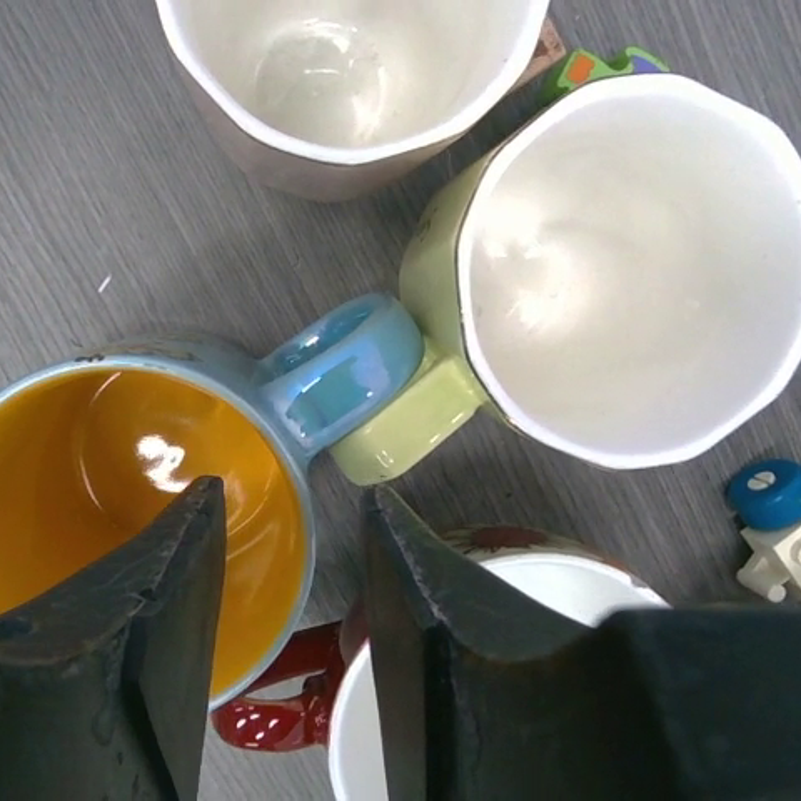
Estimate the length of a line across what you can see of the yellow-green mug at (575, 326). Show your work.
Real size ≈ 7.7 cm
Edge pixels: (562, 98), (584, 458)
Apparent size = √((584 - 562)² + (458 - 98)²) = 361 px
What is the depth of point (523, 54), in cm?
14.5
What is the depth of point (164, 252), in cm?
25.7
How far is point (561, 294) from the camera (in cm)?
25.3
